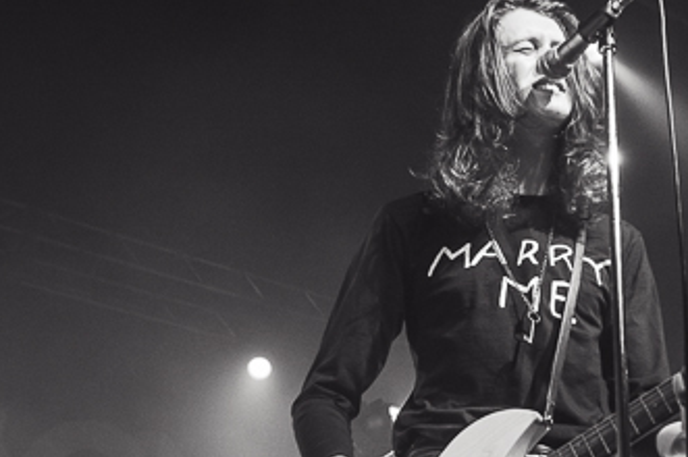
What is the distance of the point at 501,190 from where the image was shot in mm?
2728

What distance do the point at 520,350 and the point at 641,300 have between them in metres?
0.38

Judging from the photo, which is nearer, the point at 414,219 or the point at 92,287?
the point at 414,219

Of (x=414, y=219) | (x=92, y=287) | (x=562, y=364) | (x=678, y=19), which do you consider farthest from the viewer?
(x=92, y=287)

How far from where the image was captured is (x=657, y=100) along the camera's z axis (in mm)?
7903

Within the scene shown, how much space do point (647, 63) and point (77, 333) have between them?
283 inches

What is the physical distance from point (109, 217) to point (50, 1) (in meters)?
3.14

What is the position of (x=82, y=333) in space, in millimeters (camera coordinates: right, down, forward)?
(-2906, 1187, 11811)

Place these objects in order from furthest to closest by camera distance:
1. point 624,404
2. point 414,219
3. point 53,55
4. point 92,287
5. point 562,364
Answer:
1. point 92,287
2. point 53,55
3. point 414,219
4. point 562,364
5. point 624,404

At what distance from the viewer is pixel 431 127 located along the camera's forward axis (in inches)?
340

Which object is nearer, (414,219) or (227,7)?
(414,219)

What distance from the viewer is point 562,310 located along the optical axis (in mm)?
2402

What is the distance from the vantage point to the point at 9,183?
10546 millimetres

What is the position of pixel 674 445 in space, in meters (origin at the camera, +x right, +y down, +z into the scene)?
(0.77, 0.51, 2.23)

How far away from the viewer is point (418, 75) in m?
8.40

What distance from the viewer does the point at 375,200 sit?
1003cm

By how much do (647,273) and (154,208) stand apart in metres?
8.48

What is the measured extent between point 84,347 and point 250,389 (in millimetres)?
1935

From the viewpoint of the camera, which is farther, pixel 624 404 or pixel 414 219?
pixel 414 219

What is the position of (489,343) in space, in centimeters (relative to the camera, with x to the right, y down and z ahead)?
(35, 28, 236)

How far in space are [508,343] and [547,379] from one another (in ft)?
0.43

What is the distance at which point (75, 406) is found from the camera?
11507mm

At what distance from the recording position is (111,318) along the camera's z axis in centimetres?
1193
